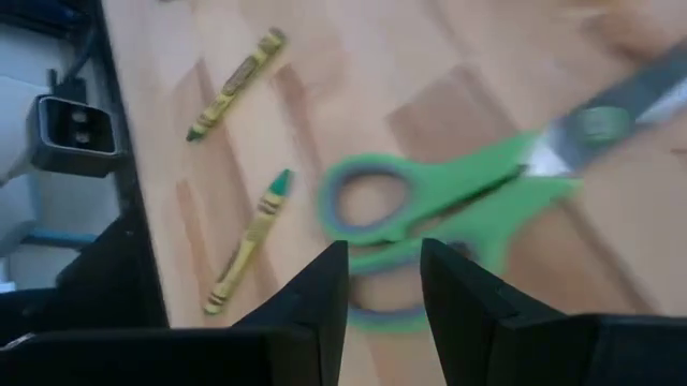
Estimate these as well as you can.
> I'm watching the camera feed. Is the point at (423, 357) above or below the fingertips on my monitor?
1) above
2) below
2
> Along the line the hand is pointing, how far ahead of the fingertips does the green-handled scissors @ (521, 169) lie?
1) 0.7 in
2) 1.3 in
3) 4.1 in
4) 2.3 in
1
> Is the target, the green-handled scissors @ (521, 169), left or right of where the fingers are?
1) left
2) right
2
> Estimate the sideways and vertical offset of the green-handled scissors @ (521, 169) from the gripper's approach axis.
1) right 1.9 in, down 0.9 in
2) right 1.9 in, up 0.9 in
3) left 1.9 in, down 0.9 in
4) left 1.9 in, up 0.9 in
2
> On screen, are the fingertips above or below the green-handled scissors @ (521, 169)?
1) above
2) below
2
